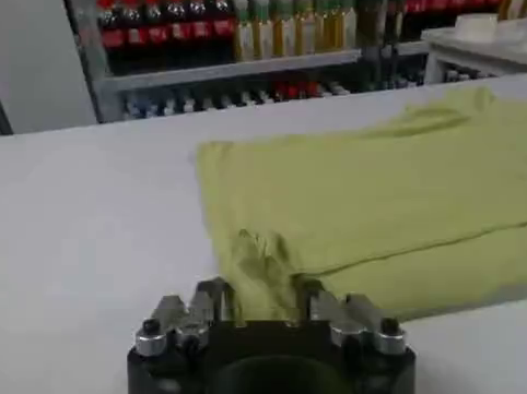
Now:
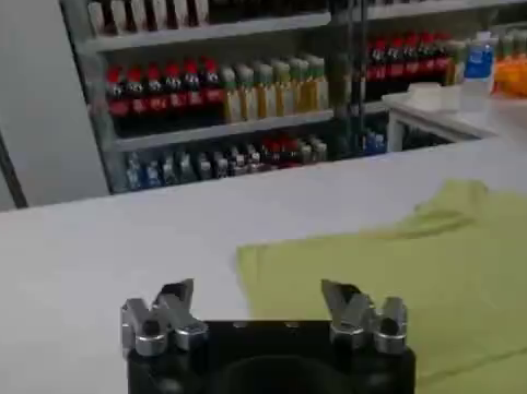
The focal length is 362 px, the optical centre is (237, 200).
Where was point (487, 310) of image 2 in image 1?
out of view
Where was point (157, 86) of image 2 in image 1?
[157, 14]
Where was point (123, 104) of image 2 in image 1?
[117, 34]
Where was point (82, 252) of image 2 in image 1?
[33, 189]
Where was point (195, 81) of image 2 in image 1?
[201, 9]
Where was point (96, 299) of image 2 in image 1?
[35, 250]
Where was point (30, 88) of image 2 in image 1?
[18, 21]
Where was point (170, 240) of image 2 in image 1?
[151, 177]
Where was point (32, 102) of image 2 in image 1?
[21, 37]
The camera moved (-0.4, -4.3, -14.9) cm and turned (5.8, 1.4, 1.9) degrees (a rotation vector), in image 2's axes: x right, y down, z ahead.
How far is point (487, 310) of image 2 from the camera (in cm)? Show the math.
In image 1: out of view, so can't triangulate
Depth ≈ 35.8 cm
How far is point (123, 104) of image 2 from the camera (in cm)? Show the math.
In image 1: (117, 34)
Lens distortion: small
Corrected for the turn = (117, 34) rotated by (-5.8, -1.4, -1.9) degrees = (107, 79)
Disparity in y = 79 - 104 = -25 px
Pixels from centre = 79 - 200 = -121 px
Depth = (focal length × move down - pixels from centre × move ahead) / disparity = (362 × (-4.3) - (-121) × (-14.9)) / (-25) = (-1556.6 - 1802.9) / (-25) = -3359.5 / (-25) = 134.4 cm
